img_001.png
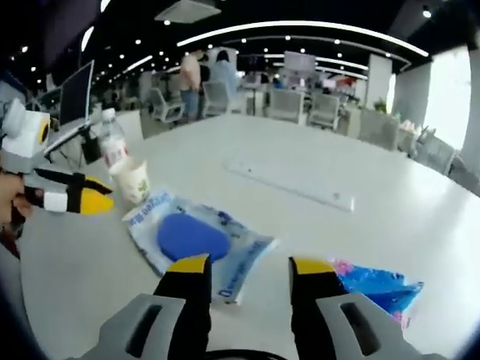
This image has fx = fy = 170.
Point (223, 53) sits two thousand three hundred eighty-four millimetres from the camera.
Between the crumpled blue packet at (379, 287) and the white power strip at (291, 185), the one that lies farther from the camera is the white power strip.
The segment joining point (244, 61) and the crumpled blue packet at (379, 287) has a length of three thousand six hundred twenty-seven millimetres.
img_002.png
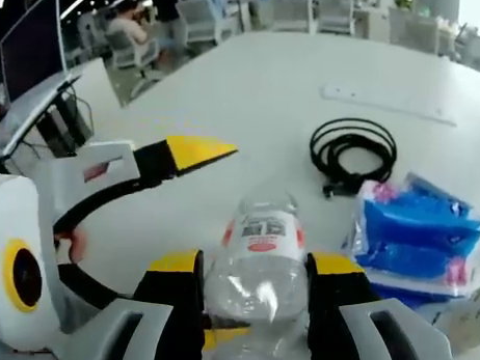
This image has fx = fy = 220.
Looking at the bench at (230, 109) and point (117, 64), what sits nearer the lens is the bench at (230, 109).
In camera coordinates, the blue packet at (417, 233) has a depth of one hundred thirty-five millimetres.
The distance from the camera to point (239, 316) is eighty-one millimetres.
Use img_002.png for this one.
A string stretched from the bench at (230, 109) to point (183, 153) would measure two hundred eighty-six millimetres.
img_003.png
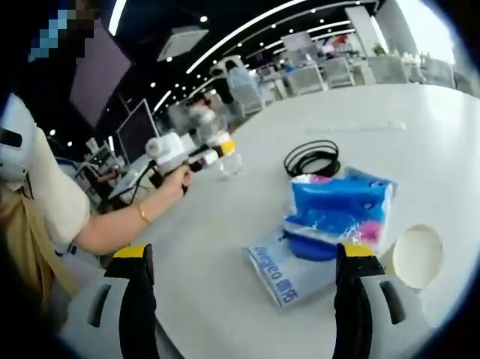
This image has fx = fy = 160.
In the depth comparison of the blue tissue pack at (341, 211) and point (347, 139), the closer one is the blue tissue pack at (341, 211).
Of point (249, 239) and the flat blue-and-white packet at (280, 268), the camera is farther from point (249, 239).
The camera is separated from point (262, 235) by two hundred thirty-one millimetres.
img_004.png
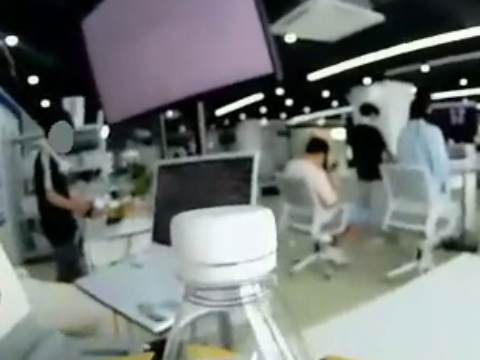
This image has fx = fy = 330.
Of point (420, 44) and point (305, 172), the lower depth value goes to point (305, 172).
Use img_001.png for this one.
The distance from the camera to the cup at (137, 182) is two hundred forty-seven millimetres.
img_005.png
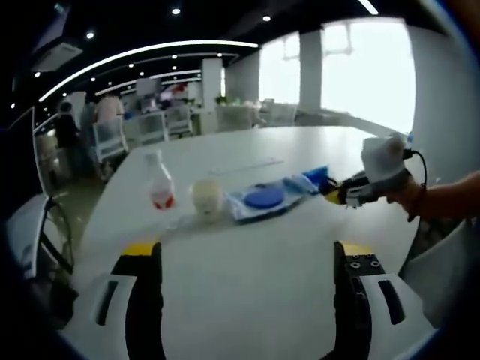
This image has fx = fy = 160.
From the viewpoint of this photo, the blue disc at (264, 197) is four hundred seven millimetres away.
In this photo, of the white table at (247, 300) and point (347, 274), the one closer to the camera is point (347, 274).
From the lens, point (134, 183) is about four hundred seventy-nine millimetres away.
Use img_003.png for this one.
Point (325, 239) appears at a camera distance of one hundred fifty-five millimetres.
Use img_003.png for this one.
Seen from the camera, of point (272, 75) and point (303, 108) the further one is point (272, 75).
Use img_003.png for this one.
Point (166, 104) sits four thousand one hundred millimetres from the camera.
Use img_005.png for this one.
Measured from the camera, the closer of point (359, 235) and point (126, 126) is point (359, 235).
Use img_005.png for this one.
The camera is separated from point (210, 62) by four thousand three hundred ninety-three millimetres.
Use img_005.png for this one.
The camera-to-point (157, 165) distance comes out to two hundred fifty-eight millimetres.
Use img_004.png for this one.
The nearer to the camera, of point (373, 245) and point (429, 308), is point (429, 308).
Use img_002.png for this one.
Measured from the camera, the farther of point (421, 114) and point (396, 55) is point (396, 55).
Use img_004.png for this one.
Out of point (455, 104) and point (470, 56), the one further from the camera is point (470, 56).
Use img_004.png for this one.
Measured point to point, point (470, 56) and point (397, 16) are one thousand seven hundred eighty millimetres apart.
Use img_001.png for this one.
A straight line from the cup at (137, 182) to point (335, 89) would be six thousand fifty-three millimetres long.
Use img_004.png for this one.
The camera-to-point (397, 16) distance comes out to three thousand two hundred eighty-two millimetres.
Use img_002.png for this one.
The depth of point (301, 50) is five hundred eighty-eight millimetres.
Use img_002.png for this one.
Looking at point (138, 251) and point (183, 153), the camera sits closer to point (183, 153).
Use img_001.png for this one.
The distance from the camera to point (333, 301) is fifty-one millimetres.
